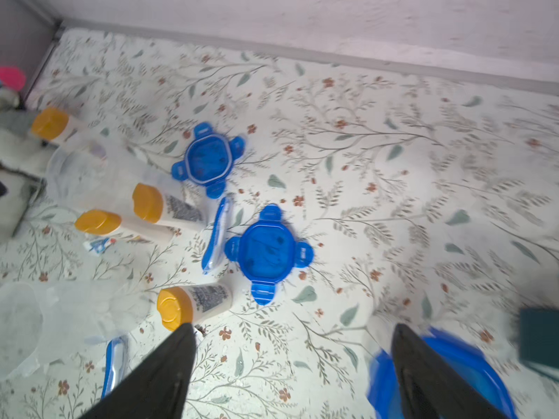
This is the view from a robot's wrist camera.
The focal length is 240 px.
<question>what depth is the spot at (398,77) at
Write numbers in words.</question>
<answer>thirty-six centimetres</answer>
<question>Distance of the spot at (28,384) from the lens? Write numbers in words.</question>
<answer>thirty-eight centimetres</answer>
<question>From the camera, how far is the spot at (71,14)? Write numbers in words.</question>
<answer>fifty-six centimetres</answer>
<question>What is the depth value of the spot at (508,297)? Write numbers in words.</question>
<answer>twenty-seven centimetres</answer>
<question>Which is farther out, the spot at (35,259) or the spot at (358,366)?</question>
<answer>the spot at (35,259)</answer>
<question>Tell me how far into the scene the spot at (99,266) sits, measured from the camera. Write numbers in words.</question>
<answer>forty centimetres</answer>
